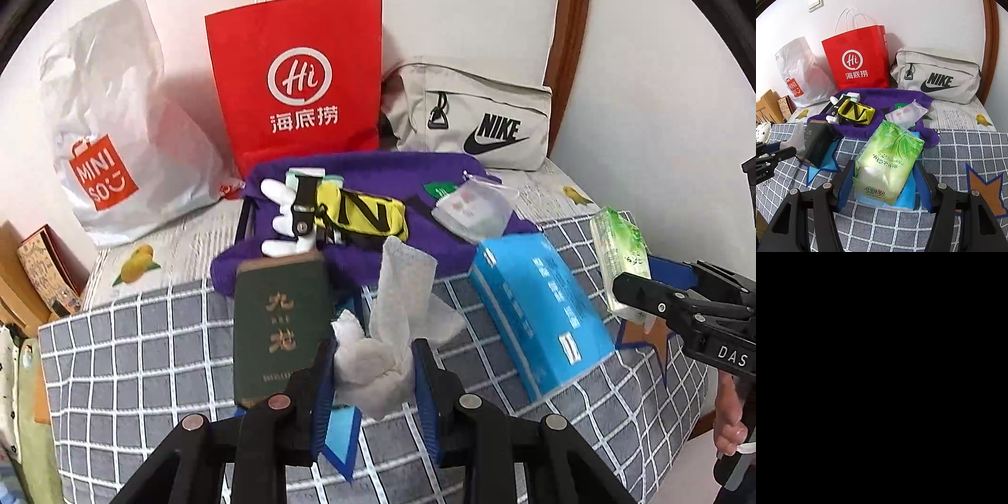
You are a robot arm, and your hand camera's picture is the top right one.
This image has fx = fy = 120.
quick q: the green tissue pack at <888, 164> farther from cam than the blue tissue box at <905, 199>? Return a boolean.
False

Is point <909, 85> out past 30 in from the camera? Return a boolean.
False

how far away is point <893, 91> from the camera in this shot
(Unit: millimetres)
Point <893, 91> sits about 422 mm away.

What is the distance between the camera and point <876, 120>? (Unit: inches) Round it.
14 in, roughly.

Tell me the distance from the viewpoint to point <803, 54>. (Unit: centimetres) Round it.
Point <803, 54> sits about 33 cm away.

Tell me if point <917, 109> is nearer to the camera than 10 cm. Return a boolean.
False

